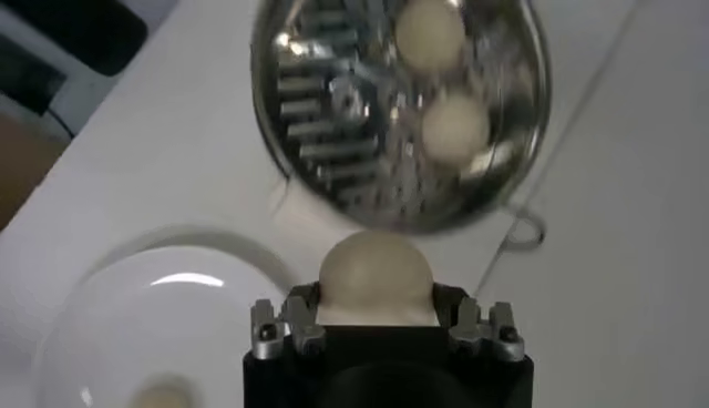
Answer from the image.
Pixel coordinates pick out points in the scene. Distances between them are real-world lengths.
[request] what is distance between the spot at (106,360) and the spot at (136,361)
[reply] 35 mm
[request] How much farther than the spot at (106,360) is the spot at (675,363) from the camera?
[reply] 238 mm
[request] For this image, determine the depth of the spot at (198,164).
[reply] 489 mm
